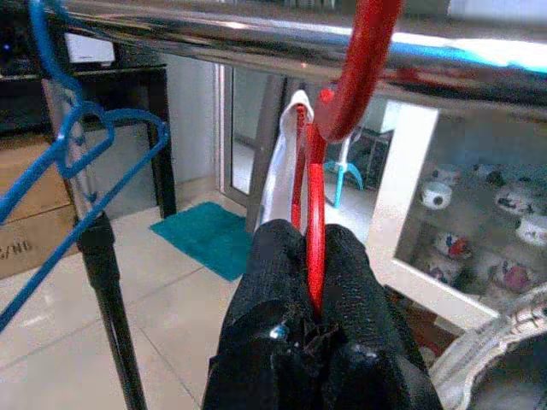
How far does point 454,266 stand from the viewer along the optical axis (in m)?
0.642

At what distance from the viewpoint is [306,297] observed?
0.067 meters

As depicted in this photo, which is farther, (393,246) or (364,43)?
(393,246)

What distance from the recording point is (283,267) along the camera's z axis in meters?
0.070

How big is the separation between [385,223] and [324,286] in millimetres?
619

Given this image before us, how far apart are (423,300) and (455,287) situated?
6.3 cm

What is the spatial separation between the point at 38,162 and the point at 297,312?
205mm

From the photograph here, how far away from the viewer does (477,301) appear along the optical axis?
59.9 cm

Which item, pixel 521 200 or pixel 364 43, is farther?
pixel 521 200

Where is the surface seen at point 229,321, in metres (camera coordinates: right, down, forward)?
(-0.008, 0.023, 0.064)

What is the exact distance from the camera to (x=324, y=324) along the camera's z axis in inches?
2.50

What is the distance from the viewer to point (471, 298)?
600 millimetres

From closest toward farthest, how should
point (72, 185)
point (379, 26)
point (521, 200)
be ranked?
point (379, 26)
point (72, 185)
point (521, 200)

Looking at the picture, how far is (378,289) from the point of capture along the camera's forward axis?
0.070 m

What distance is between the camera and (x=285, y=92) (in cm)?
98.1

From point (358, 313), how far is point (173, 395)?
0.969m

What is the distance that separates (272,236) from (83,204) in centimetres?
25.5

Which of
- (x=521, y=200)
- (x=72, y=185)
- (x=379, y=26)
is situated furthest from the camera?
(x=521, y=200)

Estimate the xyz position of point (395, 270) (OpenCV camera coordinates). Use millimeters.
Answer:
(241, 137, 674)

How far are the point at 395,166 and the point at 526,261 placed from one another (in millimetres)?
265

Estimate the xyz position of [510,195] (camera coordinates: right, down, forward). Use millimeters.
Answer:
(405, -9, 581)

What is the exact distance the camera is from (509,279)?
1.928 feet
